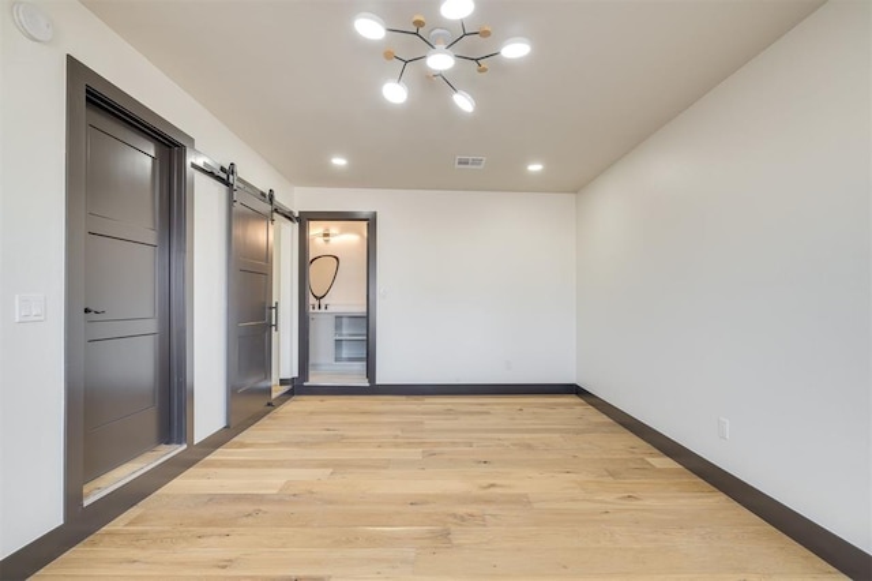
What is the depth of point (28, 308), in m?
1.58
